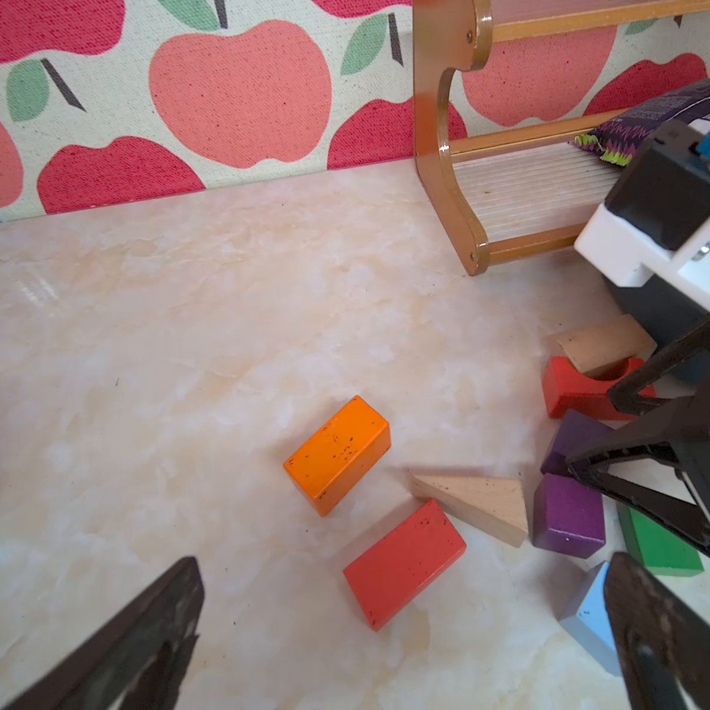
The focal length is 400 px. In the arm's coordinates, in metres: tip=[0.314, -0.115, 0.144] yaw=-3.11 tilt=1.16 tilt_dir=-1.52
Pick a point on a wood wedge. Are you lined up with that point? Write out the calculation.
Wood wedge: pixel (477, 508)
Going straight down, the gripper lands at: (409, 636)
Offset right in the image ≈ 0.038 m
Offset up in the image ≈ 0.049 m
Image right, in the arm's axes = (cos(yaw), sin(yaw)) = (cos(-3.11), sin(-3.11)) = (-1.000, -0.032)
Image up, in the arm's axes = (-sin(yaw), cos(yaw)) = (0.032, -1.000)
Move = offset right · image right + offset up · image up = 0.038 · (-1.000, -0.032) + 0.049 · (0.032, -1.000) = (-0.036, -0.050) m
Target = tip + move = (0.314, -0.115) + (-0.036, -0.050) = (0.278, -0.165) m
Length of the move = √((-0.036)² + (-0.050)²) = 0.062 m
Lined up (within 0.02 m)? 0.062 ≥ 0.02, so no
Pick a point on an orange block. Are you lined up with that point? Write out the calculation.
Orange block: pixel (338, 454)
Going straight down, the gripper lands at: (409, 636)
Offset right in the image ≈ -0.038 m
Offset up in the image ≈ 0.078 m
Image right, in the arm's axes = (cos(yaw), sin(yaw)) = (cos(-3.11), sin(-3.11)) = (-1.000, -0.032)
Image up, in the arm's axes = (-sin(yaw), cos(yaw)) = (0.032, -1.000)
Move = offset right · image right + offset up · image up = -0.038 · (-1.000, -0.032) + 0.078 · (0.032, -1.000) = (0.040, -0.077) m
Target = tip + move = (0.314, -0.115) + (0.040, -0.077) = (0.354, -0.192) m
Length of the move = √(0.040² + (-0.077)²) = 0.087 m
Lined up (within 0.02 m)? 0.087 ≥ 0.02, so no
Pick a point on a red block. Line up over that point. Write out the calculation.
Red block: pixel (402, 561)
Going straight down, the gripper lands at: (409, 636)
Offset right in the image ≈ -0.002 m
Offset up in the image ≈ 0.028 m
Image right, in the arm's axes = (cos(yaw), sin(yaw)) = (cos(-3.11), sin(-3.11)) = (-1.000, -0.032)
Image up, in the arm's axes = (-sin(yaw), cos(yaw)) = (0.032, -1.000)
Move = offset right · image right + offset up · image up = -0.002 · (-1.000, -0.032) + 0.028 · (0.032, -1.000) = (0.003, -0.028) m
Target = tip + move = (0.314, -0.115) + (0.003, -0.028) = (0.317, -0.143) m
Length of the move = √(0.003² + (-0.028)²) = 0.028 m
Lined up before moving (within 0.02 m)? 0.028 ≥ 0.02, so no
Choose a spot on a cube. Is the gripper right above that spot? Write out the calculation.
Cube: pixel (568, 516)
Going straight down, the gripper lands at: (409, 636)
Offset right in the image ≈ 0.082 m
Offset up in the image ≈ 0.043 m
Image right, in the arm's axes = (cos(yaw), sin(yaw)) = (cos(-3.11), sin(-3.11)) = (-1.000, -0.032)
Image up, in the arm's axes = (-sin(yaw), cos(yaw)) = (0.032, -1.000)
Move = offset right · image right + offset up · image up = 0.082 · (-1.000, -0.032) + 0.043 · (0.032, -1.000) = (-0.081, -0.046) m
Target = tip + move = (0.314, -0.115) + (-0.081, -0.046) = (0.233, -0.161) m
Length of the move = √((-0.081)² + (-0.046)²) = 0.093 m
Lined up (within 0.02 m)? 0.093 ≥ 0.02, so no
